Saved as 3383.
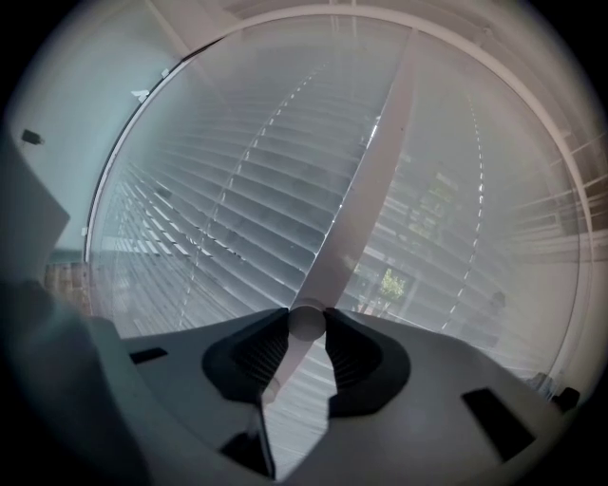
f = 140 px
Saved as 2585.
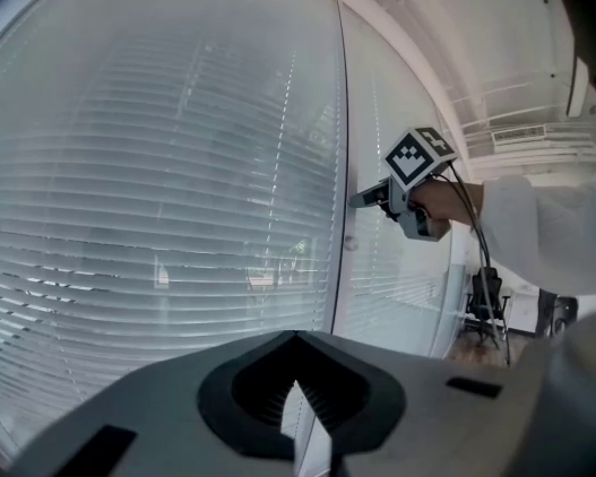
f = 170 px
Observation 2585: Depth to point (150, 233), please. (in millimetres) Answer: 204 mm
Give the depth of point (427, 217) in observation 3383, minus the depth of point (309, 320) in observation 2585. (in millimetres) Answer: -213 mm
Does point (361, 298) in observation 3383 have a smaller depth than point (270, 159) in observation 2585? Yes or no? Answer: yes
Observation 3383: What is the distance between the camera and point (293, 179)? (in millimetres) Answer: 164 mm
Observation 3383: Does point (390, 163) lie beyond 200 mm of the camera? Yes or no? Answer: no
